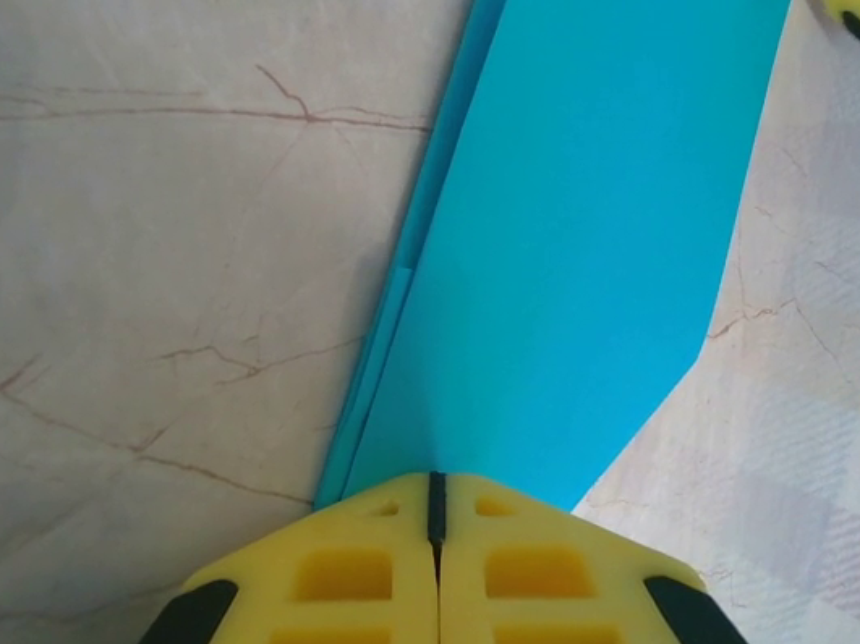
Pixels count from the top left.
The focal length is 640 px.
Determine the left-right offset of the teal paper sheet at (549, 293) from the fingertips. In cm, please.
right 1.9 centimeters
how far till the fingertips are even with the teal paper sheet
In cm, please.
~2.4 centimeters
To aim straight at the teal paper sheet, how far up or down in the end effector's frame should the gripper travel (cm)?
up 2.3 centimeters
